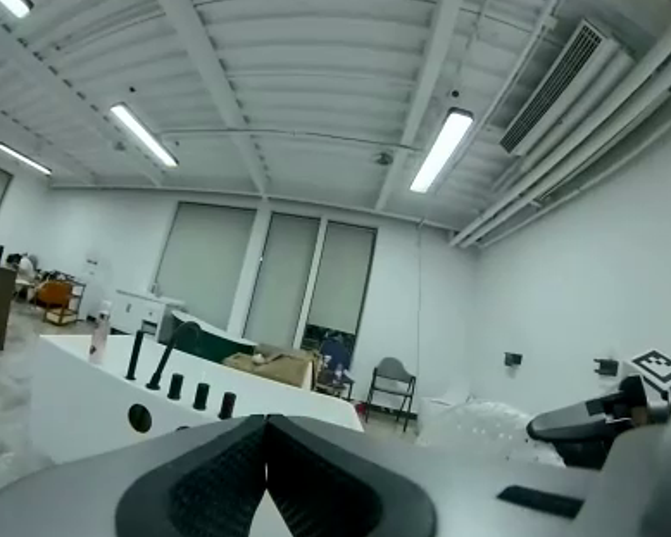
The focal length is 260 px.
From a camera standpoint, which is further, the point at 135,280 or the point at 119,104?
the point at 135,280

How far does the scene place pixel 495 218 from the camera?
9.993 ft

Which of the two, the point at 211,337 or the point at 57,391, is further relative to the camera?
the point at 211,337

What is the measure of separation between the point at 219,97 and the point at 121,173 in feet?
10.746

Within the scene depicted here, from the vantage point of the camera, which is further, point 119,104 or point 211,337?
point 211,337

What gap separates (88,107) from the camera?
2.023 metres

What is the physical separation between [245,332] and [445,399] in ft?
9.422

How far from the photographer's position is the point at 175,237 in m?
3.872

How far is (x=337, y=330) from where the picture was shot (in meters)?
3.740

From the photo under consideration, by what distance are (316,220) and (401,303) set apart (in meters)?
1.770

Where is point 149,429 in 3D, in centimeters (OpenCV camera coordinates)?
(-61.5, 56.7, 65.1)

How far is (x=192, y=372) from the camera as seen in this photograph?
1.095 metres

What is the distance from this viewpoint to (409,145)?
8.047 ft

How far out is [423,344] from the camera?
11.886 ft

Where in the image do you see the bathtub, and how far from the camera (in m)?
(99, 404), 0.646 m

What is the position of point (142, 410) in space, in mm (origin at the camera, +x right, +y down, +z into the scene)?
(-647, 503, 665)

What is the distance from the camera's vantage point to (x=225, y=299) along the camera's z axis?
12.117 ft

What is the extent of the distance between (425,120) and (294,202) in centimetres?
235.4
